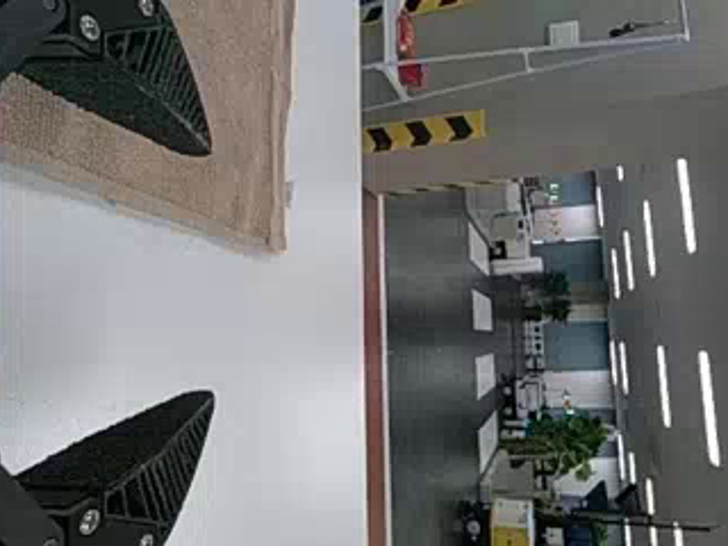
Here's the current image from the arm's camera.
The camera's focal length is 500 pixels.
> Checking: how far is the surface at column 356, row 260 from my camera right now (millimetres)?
603 millimetres.
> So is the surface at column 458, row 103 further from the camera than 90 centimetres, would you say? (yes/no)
Yes.
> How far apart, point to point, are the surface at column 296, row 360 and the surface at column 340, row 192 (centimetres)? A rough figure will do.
21 centimetres.
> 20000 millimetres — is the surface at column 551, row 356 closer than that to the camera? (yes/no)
Yes.
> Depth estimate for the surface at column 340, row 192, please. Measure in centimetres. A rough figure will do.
57 centimetres.
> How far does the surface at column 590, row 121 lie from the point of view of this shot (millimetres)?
2062 millimetres.
